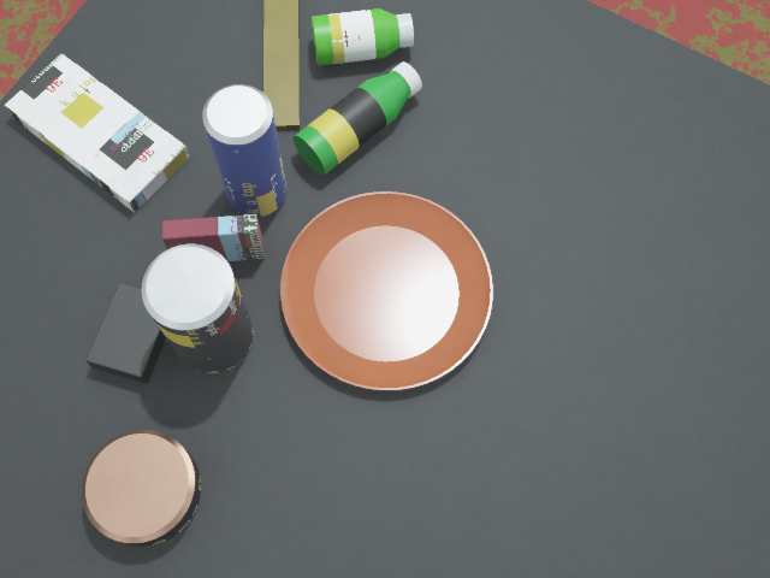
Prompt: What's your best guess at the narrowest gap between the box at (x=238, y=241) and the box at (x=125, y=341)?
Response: 1.4 inches

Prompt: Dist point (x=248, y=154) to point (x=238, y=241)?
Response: 3.3 inches

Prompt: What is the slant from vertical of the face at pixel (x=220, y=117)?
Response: 90 degrees

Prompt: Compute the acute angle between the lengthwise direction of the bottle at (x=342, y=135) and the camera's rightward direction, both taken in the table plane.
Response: 43 degrees

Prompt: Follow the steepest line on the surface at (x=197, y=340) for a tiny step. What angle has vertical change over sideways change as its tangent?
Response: 90 degrees

